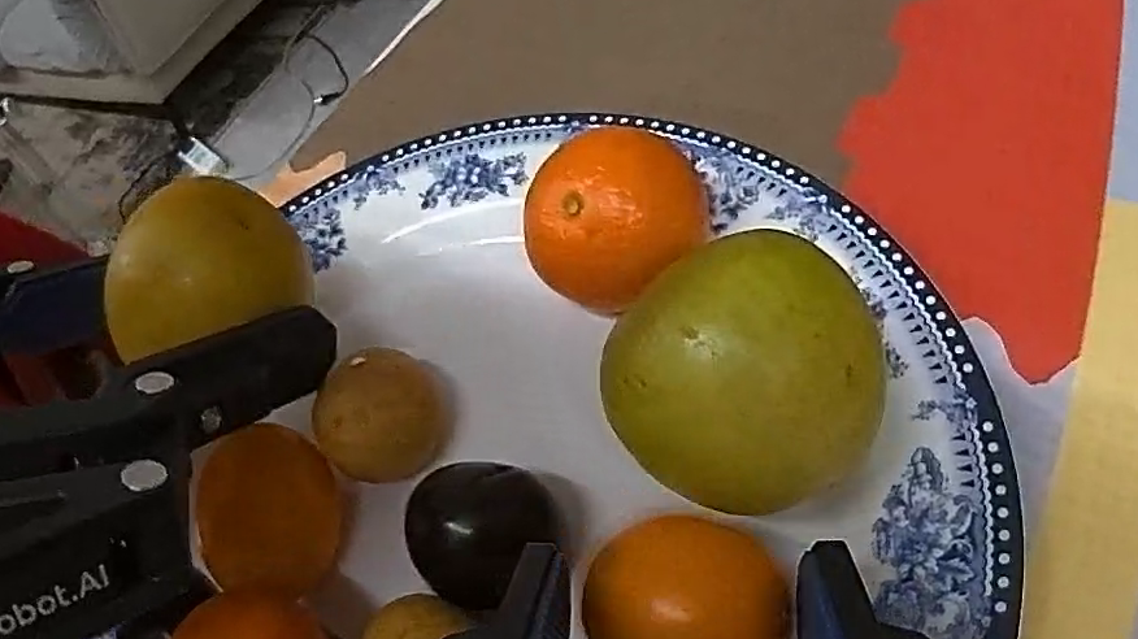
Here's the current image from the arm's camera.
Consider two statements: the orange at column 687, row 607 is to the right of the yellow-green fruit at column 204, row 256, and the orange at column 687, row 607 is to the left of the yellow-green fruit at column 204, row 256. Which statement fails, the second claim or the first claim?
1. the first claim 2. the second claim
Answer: 2.
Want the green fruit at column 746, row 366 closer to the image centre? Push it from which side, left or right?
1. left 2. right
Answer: 2.
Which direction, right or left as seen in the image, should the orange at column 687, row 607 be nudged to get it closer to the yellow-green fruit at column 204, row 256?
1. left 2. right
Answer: 1.
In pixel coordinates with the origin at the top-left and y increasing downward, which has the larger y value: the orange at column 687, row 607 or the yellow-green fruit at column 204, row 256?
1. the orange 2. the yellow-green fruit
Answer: 1.
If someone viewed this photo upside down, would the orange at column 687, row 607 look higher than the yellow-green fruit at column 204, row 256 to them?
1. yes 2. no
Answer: 1.
